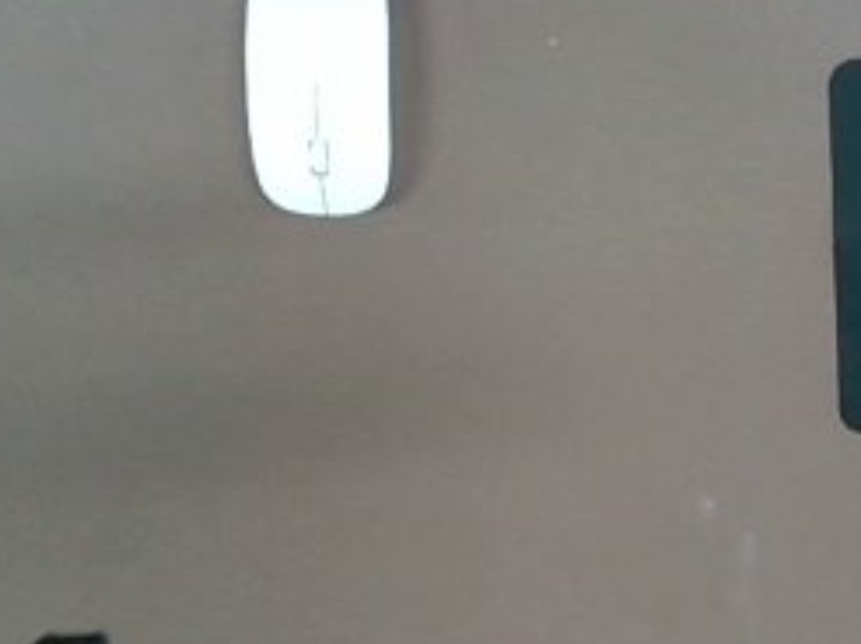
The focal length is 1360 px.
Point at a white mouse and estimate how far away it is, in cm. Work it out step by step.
Position in the image: (320, 19)
Edge pixels: (246, 78), (386, 78)
Apparent span = 386 − 246 = 140 px
True span ≈ 5.7 cm
Distance = focal length × true span ÷ apparent span = 1360 × 5.7 ÷ 140 = 55.4 cm
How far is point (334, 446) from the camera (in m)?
0.590
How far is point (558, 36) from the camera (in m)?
0.561
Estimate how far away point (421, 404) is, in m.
0.587
